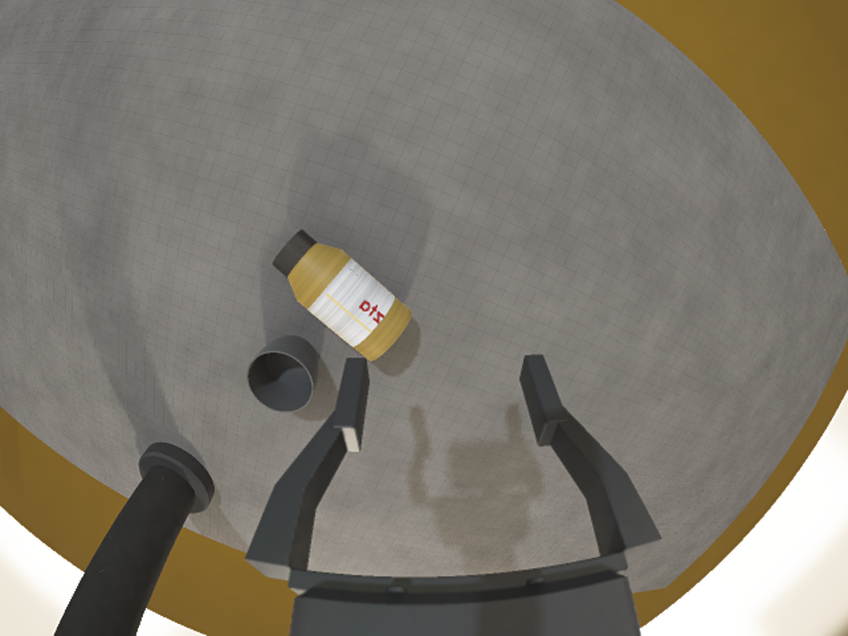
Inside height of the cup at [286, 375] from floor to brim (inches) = 1.3 inches
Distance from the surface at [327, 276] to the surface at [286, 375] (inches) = 4.1 inches
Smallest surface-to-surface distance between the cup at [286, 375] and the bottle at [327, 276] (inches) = 1.1 inches
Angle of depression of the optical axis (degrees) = 70°
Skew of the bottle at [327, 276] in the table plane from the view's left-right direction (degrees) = 44°
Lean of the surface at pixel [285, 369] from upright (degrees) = 90°
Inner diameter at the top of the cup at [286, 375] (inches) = 1.8 inches
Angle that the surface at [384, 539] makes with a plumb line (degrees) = 90°
